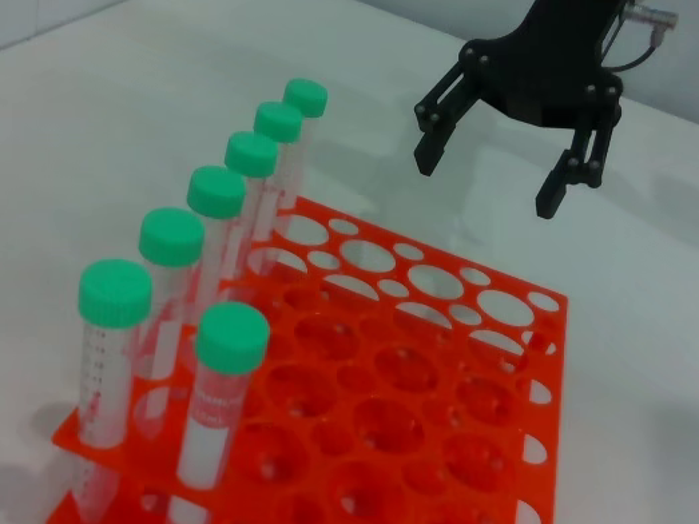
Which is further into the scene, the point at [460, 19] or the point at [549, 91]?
point at [460, 19]

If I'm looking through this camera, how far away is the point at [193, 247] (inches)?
10.4

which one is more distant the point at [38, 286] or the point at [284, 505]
point at [38, 286]

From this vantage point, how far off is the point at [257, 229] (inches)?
14.7

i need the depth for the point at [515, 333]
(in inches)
15.0

